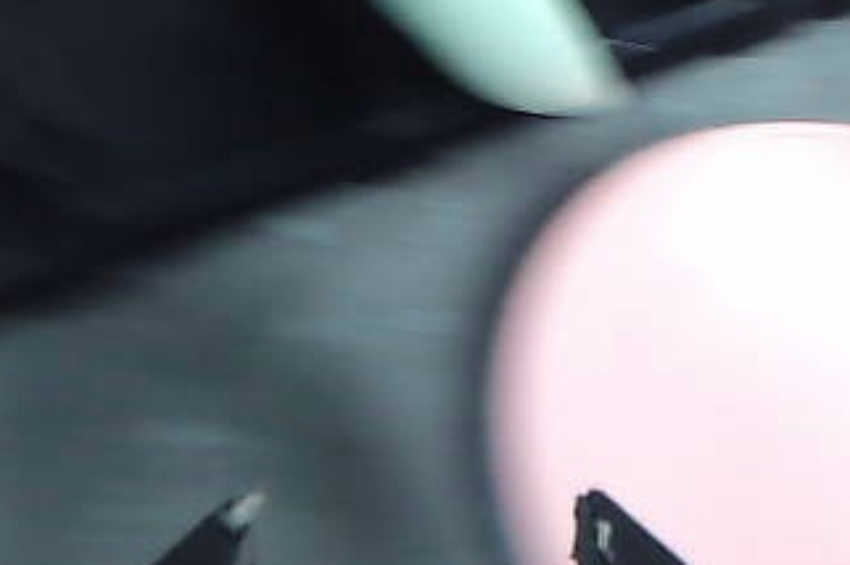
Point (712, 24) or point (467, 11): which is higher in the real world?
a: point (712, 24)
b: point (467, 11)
b
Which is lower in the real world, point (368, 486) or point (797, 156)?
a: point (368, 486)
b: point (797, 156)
a
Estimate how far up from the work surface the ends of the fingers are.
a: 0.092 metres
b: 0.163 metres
b
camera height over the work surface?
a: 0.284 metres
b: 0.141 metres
a
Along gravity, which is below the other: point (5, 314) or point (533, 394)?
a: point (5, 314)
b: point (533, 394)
a
